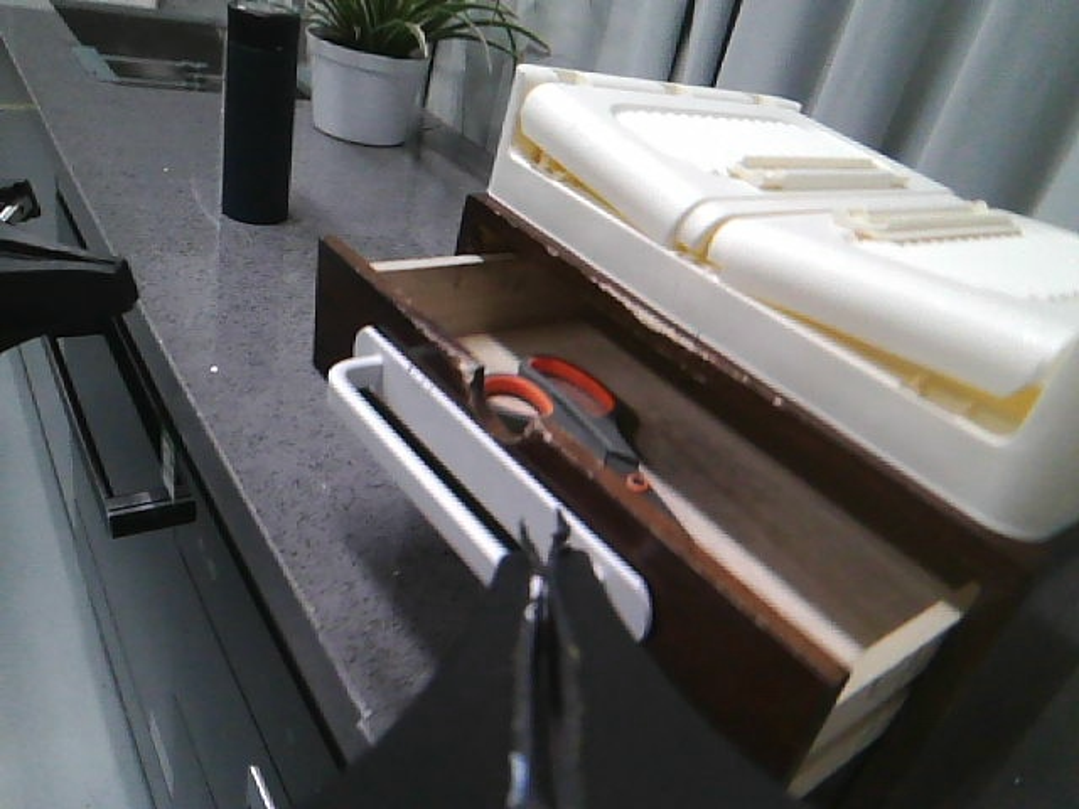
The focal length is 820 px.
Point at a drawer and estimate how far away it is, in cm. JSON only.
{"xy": [796, 632], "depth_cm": 23.3}
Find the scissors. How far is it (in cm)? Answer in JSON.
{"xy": [557, 388], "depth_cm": 44.5}
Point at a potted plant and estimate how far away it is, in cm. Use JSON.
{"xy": [368, 46], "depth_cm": 119.2}
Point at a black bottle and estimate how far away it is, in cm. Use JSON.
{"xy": [263, 29], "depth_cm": 79.1}
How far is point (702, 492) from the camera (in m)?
0.41
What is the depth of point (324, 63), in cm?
119.5
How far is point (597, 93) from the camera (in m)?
0.45
